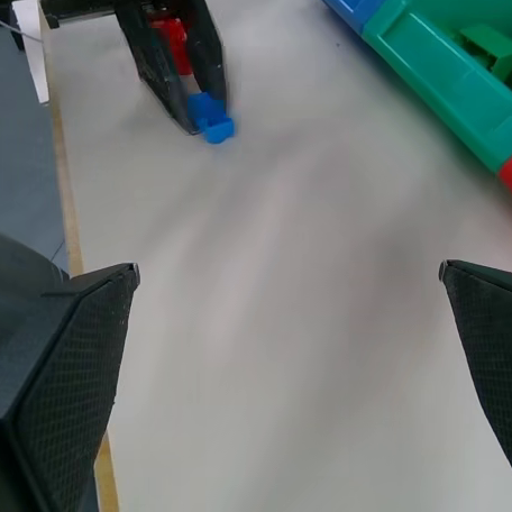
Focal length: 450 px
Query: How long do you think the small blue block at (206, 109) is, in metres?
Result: 0.028
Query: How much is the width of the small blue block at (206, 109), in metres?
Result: 0.017
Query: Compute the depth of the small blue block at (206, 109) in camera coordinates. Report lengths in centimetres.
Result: 23.5
